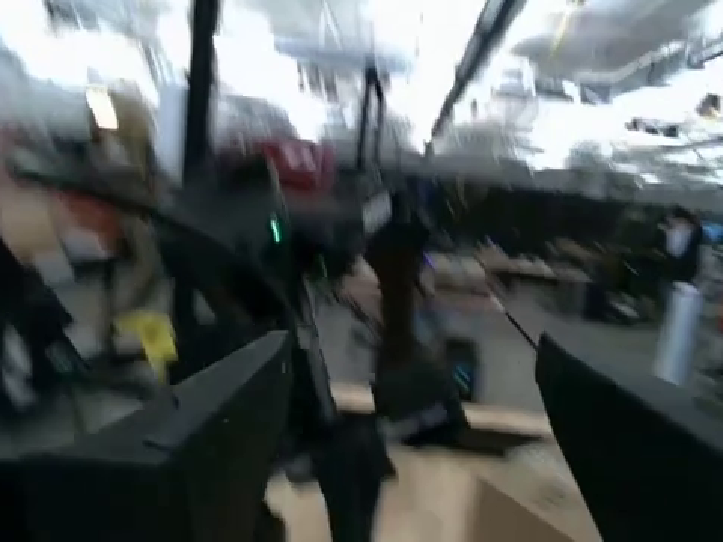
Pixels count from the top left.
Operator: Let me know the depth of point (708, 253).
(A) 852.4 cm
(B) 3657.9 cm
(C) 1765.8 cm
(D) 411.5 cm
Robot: D
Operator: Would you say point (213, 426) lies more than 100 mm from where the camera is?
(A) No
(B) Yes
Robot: A
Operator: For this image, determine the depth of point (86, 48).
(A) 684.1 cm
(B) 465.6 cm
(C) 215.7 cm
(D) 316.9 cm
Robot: D
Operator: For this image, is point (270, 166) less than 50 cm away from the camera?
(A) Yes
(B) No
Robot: A
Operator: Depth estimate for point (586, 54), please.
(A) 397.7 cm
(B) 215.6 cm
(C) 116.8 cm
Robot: A
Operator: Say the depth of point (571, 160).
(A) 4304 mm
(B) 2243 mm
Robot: A
